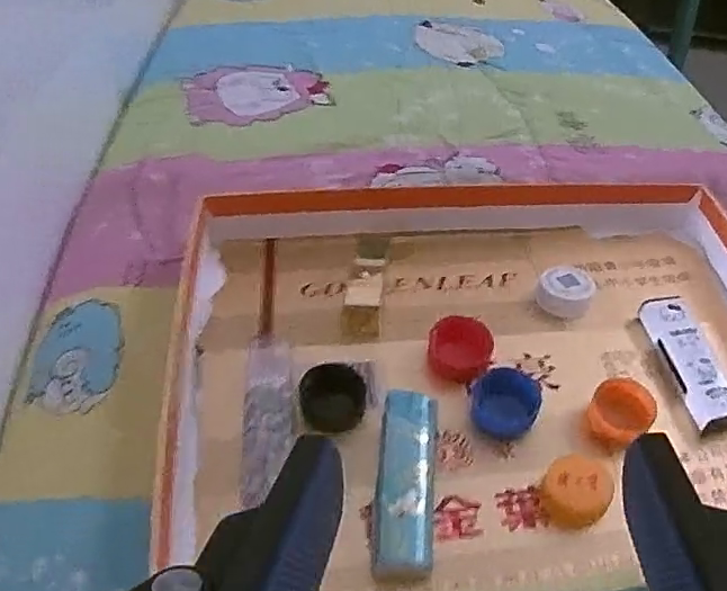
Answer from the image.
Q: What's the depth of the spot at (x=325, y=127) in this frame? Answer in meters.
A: 0.485m
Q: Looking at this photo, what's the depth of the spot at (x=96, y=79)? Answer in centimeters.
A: 46.9cm
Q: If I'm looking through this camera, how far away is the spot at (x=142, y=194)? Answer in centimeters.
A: 42.6cm
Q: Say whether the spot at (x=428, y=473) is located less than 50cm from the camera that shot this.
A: yep
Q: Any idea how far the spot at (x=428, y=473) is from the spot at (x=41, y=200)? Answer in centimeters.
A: 27.2cm
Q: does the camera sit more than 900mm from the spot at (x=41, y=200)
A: nope
